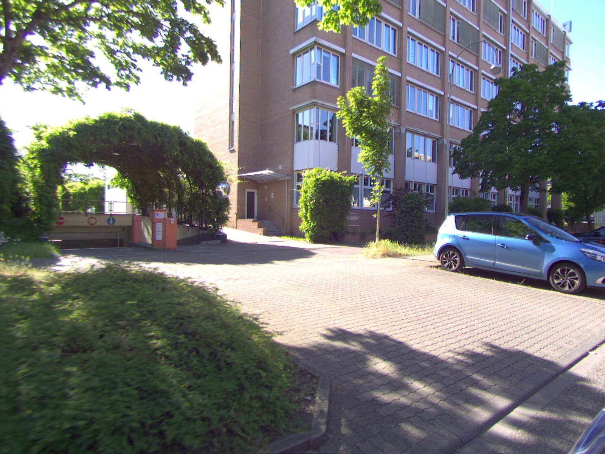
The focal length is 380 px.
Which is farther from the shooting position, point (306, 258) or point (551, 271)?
point (306, 258)

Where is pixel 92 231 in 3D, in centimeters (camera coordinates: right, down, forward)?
(-1659, 33, 3014)

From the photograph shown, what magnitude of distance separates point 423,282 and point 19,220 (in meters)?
14.9

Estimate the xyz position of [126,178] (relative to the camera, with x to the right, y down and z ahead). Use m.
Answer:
(-12.98, -3.50, 28.15)

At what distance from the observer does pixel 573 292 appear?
25.3ft

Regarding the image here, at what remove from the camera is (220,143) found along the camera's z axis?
2689 centimetres

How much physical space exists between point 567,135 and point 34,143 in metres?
21.3

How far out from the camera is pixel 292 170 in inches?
906

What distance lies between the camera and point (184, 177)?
20.8m

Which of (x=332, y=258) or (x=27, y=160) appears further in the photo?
(x=27, y=160)

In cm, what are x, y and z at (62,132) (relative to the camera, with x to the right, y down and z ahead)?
(-876, -333, 1396)

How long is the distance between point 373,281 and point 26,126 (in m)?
15.5

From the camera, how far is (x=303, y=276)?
7.68m

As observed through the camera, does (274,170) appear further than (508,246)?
Yes

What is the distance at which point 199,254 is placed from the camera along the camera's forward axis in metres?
11.0

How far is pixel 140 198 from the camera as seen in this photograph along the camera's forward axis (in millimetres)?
28411

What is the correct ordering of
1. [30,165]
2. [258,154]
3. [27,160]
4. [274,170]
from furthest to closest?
[258,154] > [274,170] > [30,165] > [27,160]

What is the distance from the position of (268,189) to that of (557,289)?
1916 cm

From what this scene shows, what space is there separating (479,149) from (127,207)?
1061 inches

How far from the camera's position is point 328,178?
56.6 ft

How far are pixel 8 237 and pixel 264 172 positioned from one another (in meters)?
13.2

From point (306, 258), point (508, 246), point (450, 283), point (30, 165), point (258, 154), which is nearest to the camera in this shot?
point (450, 283)

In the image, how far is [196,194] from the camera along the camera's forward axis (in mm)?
19243
